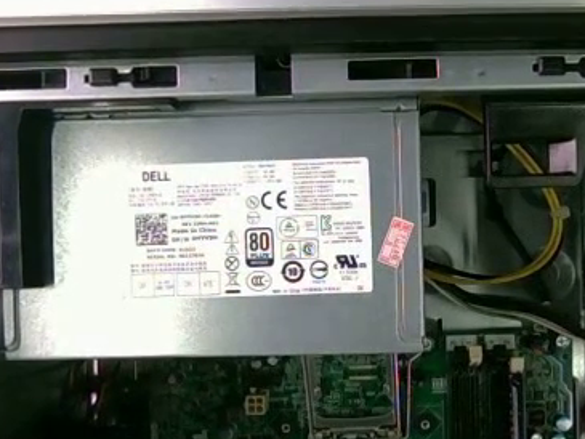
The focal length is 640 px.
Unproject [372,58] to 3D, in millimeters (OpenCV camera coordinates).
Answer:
(24, -48, 193)

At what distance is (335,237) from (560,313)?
185 millimetres

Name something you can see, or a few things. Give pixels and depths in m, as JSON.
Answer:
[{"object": "grey power supply", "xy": [213, 249], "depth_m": 0.204}]

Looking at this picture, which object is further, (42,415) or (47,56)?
(42,415)

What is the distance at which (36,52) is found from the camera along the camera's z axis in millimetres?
201

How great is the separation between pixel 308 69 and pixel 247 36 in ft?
0.066

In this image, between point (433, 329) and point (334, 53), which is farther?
point (433, 329)

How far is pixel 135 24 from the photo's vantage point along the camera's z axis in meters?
0.197

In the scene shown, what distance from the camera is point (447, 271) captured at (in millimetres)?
314

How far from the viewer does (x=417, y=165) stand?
0.199 metres

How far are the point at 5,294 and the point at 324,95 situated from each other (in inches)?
4.66

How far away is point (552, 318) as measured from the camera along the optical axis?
32.1 centimetres

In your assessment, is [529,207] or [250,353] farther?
[529,207]

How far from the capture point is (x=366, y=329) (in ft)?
0.645

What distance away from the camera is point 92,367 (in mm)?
314

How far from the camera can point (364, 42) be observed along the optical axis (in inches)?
7.47

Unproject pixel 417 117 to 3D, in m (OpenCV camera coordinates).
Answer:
(0.040, -0.032, 0.200)

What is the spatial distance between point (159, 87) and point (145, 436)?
16.7 centimetres
